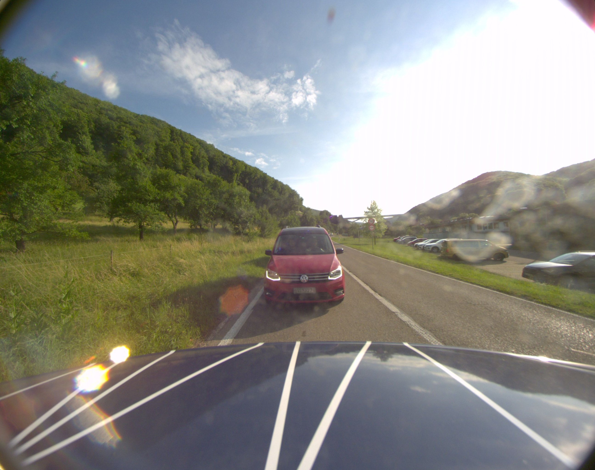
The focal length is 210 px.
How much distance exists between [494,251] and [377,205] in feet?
66.2

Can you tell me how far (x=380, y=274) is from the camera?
840cm

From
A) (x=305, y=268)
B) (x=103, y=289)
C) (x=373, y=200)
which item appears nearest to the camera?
(x=305, y=268)

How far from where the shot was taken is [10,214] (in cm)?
897

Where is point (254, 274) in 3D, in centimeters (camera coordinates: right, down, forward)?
(-170, 145, 811)

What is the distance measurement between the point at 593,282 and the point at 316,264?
44.5 feet

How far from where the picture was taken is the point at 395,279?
7547 mm

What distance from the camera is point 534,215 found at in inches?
1064

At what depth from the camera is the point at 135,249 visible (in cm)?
1359

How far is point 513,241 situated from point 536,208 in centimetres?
655

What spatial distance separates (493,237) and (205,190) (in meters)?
53.0

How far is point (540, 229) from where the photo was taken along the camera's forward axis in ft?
83.4

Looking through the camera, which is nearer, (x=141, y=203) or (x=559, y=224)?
(x=141, y=203)

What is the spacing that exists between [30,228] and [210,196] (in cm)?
1578

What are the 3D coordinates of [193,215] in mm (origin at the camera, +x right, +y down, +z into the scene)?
(-12169, -2554, 24129)

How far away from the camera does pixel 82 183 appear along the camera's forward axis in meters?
38.3

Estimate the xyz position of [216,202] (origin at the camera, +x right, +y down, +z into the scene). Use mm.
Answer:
(-10017, -4273, 25429)

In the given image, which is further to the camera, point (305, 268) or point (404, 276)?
point (404, 276)

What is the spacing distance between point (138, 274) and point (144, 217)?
14144mm

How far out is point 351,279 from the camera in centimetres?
758

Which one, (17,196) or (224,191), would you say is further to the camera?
(224,191)

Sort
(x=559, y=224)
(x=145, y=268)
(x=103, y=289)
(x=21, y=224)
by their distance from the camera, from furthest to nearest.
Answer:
(x=559, y=224) > (x=21, y=224) > (x=145, y=268) > (x=103, y=289)

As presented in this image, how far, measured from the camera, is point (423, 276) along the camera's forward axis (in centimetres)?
797
